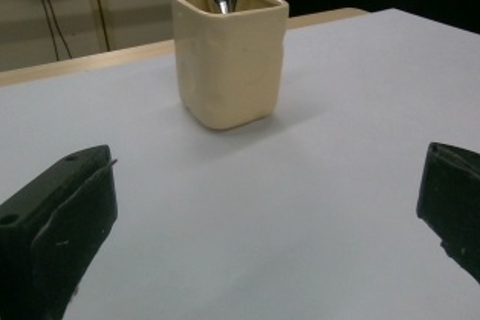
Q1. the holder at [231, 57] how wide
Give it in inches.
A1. Probably around 3.7 inches.

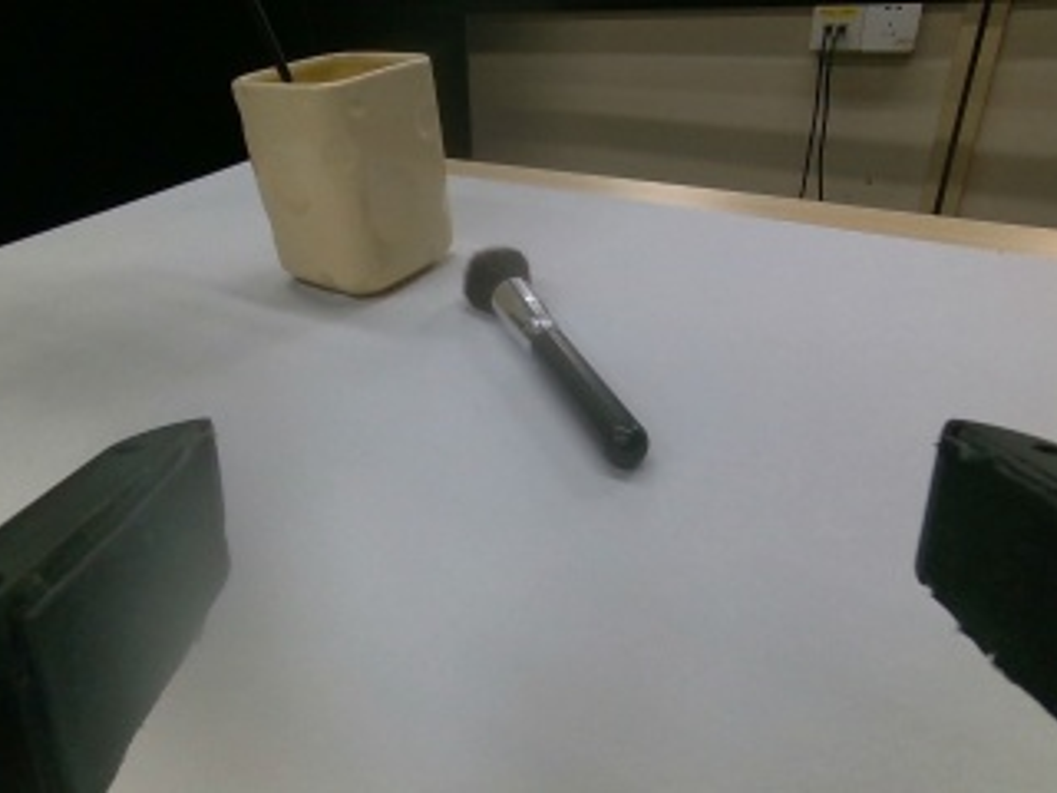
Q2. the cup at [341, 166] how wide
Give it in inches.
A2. Probably around 3.9 inches.

